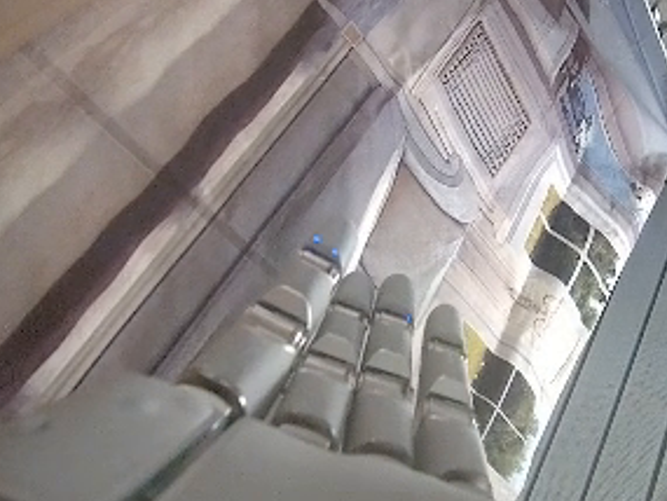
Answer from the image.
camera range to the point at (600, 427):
153cm
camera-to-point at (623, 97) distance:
112cm
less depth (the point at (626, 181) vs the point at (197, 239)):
the point at (197, 239)
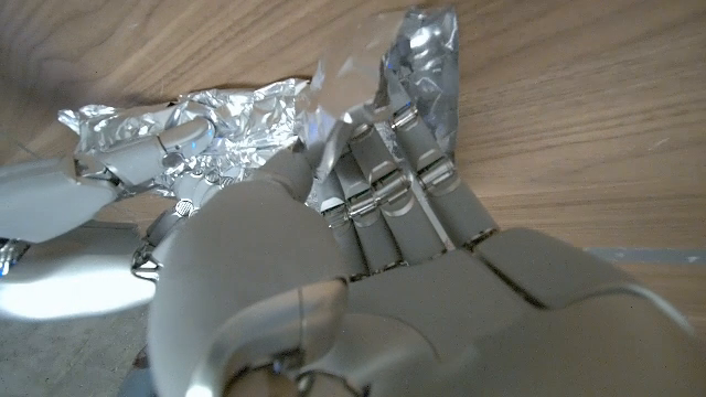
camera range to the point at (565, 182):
17cm
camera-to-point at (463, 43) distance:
12cm
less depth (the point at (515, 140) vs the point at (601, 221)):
the point at (515, 140)
